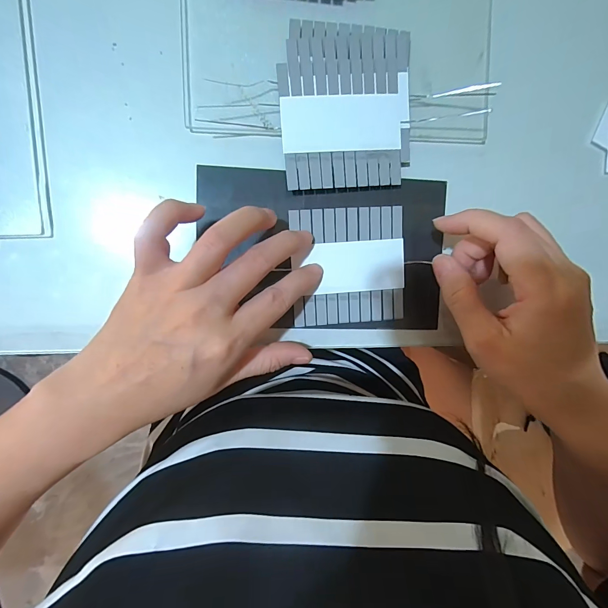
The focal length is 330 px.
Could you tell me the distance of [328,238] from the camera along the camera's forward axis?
230 millimetres

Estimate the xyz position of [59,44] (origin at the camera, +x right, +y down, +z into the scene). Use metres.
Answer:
(-0.148, -0.157, 0.202)

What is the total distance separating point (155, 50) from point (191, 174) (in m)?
0.08

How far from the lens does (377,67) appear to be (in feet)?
0.71

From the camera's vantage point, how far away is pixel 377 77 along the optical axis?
21.8 centimetres

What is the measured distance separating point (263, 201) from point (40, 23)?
0.17 m

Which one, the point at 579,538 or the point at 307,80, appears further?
the point at 579,538

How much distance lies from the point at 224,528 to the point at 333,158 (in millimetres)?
224

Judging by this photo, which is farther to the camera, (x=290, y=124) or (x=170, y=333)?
(x=290, y=124)

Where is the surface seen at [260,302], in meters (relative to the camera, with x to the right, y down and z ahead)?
(-0.025, -0.001, 0.192)

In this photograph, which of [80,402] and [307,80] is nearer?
[80,402]

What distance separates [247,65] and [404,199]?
135 millimetres

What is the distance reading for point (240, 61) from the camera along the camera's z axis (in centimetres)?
21.4

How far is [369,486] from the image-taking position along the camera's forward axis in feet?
0.64

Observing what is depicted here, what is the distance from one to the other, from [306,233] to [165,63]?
0.14m

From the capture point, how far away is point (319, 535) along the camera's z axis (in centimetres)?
17.5

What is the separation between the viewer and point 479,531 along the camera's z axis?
173 mm

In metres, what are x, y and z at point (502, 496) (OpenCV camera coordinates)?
(0.120, 0.117, 0.202)

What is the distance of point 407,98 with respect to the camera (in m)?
0.22

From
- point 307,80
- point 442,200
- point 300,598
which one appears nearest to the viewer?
point 300,598

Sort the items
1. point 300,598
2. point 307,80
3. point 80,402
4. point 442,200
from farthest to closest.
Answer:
point 442,200, point 307,80, point 80,402, point 300,598

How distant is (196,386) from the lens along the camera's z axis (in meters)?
0.18

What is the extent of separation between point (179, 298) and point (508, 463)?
0.58 metres
